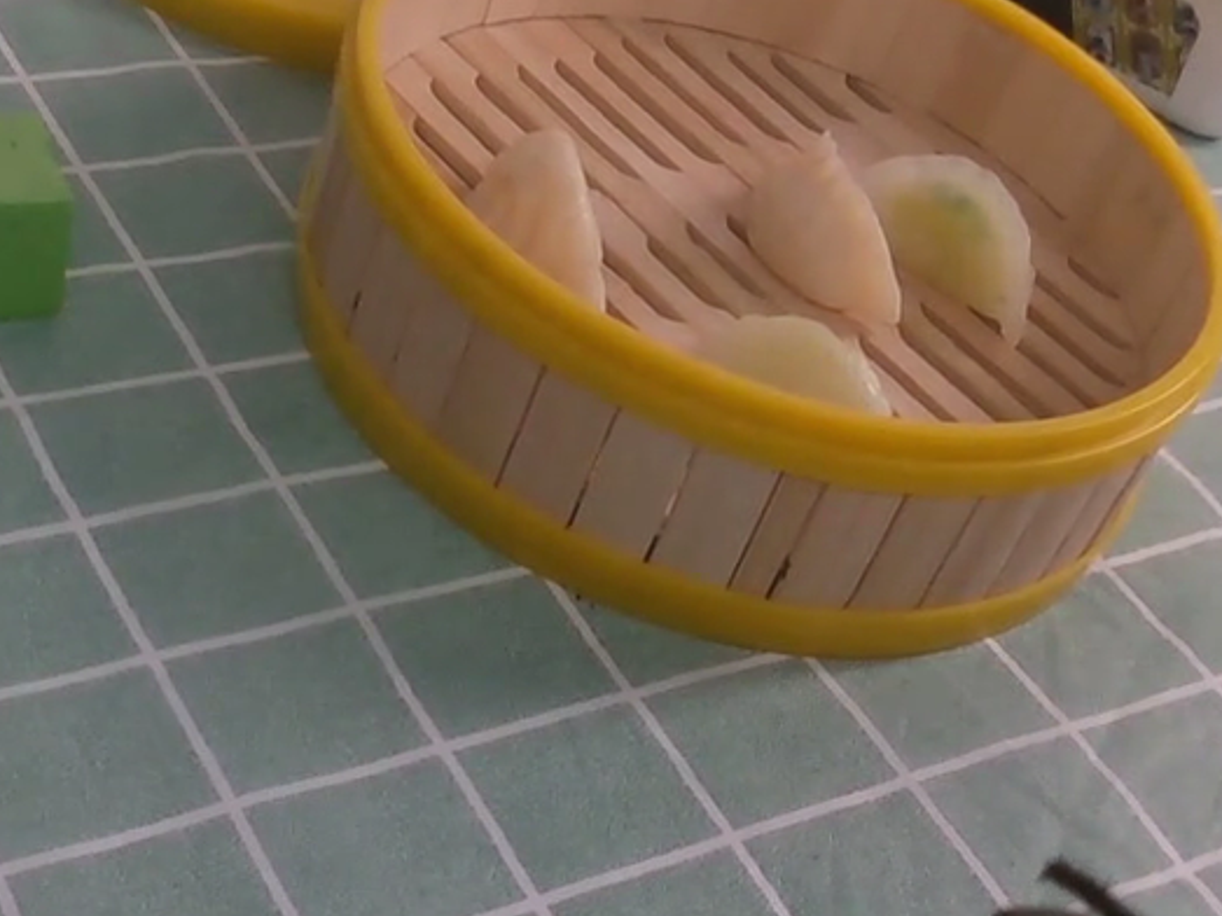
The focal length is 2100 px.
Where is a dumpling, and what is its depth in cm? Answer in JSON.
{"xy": [952, 218], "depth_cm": 54.1}
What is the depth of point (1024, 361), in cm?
52.8
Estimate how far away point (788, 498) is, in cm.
44.4
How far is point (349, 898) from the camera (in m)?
0.405
